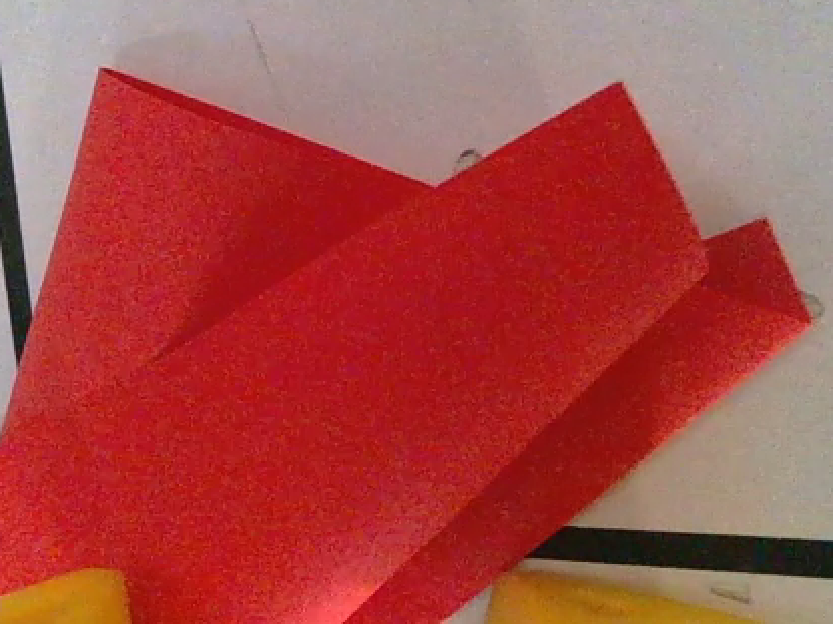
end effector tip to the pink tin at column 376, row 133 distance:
not found
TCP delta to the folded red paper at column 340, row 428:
right by 0.1 in, up by 1.1 in, back by 0.1 in
